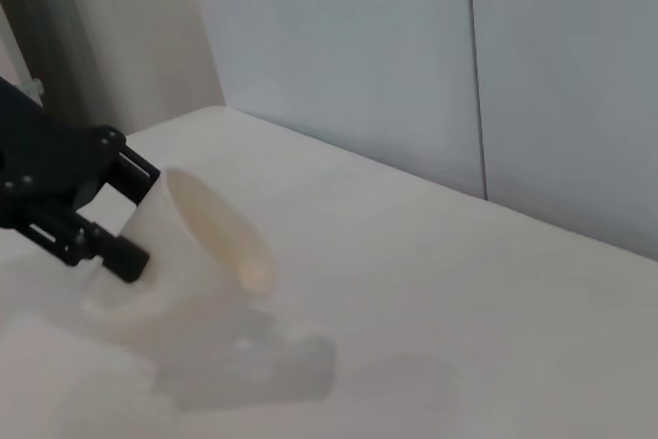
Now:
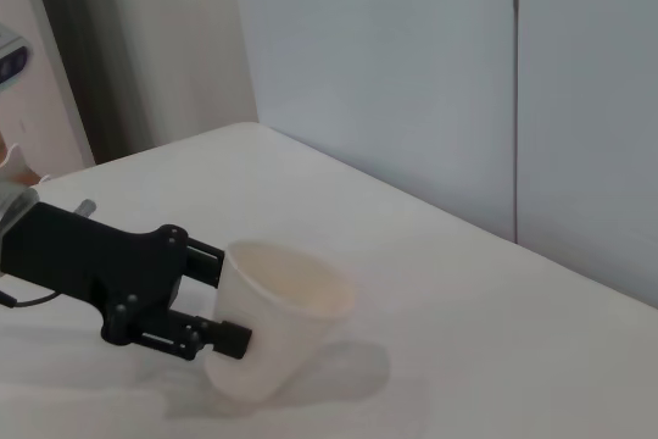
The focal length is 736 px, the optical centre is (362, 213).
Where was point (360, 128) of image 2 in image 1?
[325, 100]
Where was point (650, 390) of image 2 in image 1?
[620, 325]
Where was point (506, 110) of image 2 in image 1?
[465, 67]
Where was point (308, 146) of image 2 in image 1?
[276, 124]
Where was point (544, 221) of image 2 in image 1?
[510, 175]
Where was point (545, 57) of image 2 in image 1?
[498, 10]
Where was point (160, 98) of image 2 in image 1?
[126, 93]
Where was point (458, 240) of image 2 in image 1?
[429, 202]
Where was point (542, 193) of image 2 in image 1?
[507, 147]
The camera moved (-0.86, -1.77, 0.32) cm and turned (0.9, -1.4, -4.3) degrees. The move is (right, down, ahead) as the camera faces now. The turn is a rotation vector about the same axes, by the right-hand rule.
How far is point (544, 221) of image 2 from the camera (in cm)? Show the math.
Match in image 1: (510, 175)
Lens distortion: small
With the camera's turn undone = (510, 175) rotated by (-0.9, 1.4, 4.3) degrees = (531, 198)
Disparity in y = 198 - 221 = -23 px
Pixels from centre = 198 - 213 = -15 px
Depth = (focal length * move down - pixels from centre * move ahead) / disparity = (736 * (-1.77) - (-15) * 0.32) / (-23) = (-1302.72 - (-4.8)) / (-23) = -1297.92 / (-23) = 56.4 cm
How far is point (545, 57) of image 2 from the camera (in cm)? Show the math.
Match in image 1: (498, 10)
Lens distortion: small
With the camera's turn undone = (498, 10) rotated by (-0.9, 1.4, 4.3) degrees = (531, 33)
Disparity in y = 33 - 57 = -24 px
Pixels from centre = 33 - 213 = -180 px
Depth = (focal length * move down - pixels from centre * move ahead) / disparity = (736 * (-1.77) - (-180) * 0.32) / (-24) = (-1302.72 - (-57.6)) / (-24) = -1245.12 / (-24) = 51.9 cm
